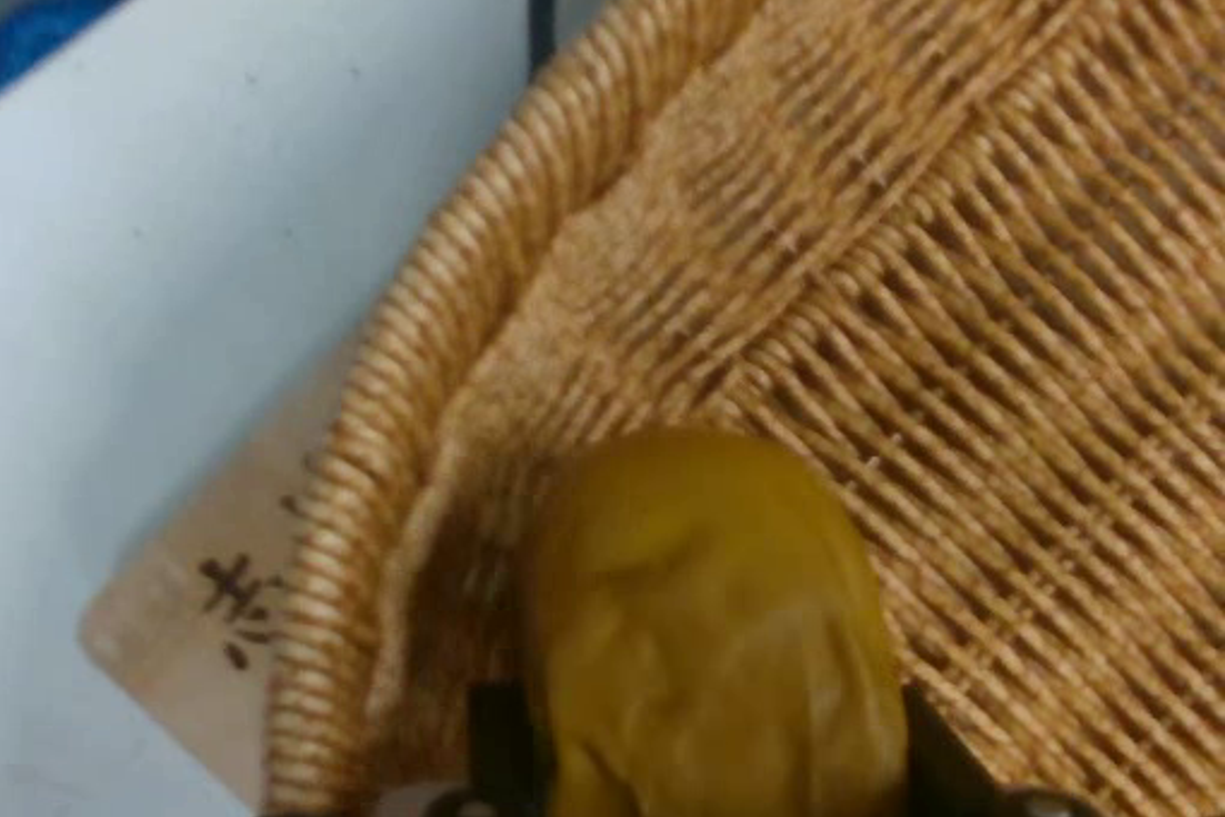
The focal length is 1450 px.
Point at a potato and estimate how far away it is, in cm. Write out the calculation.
Location: (724, 688)
Endpoints: (534, 737), (901, 688)
Span in pixels = √((901 − 534)² + (737 − 688)²) = 370 px
True span ≈ 4.1 cm
Depth = focal length × true span / span in pixels = 1450 × 4.1 / 370 = 16.1 cm
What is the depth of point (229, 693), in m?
0.241
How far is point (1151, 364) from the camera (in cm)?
23.3
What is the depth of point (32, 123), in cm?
25.6
